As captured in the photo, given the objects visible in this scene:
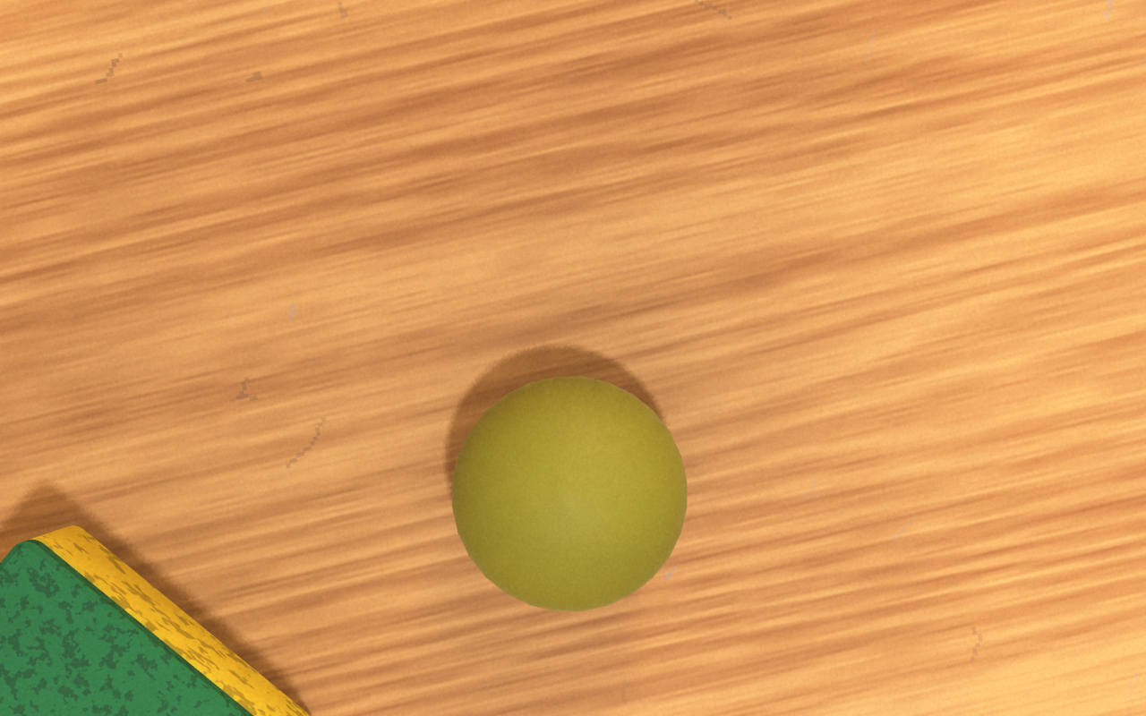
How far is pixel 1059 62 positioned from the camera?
0.389 metres

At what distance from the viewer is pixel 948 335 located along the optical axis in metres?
0.389

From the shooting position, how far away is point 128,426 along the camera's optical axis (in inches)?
15.34

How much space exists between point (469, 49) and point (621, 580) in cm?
10.0

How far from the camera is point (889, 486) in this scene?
0.390 meters

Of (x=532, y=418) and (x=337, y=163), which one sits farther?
(x=337, y=163)

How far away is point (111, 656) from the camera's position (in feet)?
1.159

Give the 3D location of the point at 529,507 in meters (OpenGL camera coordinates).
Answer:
(-0.007, -0.024, -0.351)

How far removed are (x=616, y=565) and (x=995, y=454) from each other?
0.078m

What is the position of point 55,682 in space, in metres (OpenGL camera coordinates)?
(-0.084, -0.052, -0.353)

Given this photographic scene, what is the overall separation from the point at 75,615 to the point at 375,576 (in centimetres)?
5.8

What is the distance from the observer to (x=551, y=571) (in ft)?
1.161

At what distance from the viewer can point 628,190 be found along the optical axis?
0.389m

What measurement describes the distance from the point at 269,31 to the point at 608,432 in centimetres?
9.9

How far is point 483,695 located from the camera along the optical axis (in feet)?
1.278

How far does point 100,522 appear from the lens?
390mm

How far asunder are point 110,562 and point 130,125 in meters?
0.078

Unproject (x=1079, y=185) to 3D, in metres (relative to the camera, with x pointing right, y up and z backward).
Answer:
(0.090, 0.031, -0.389)

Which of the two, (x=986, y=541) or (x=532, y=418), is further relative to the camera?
(x=986, y=541)

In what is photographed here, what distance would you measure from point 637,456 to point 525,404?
21 mm
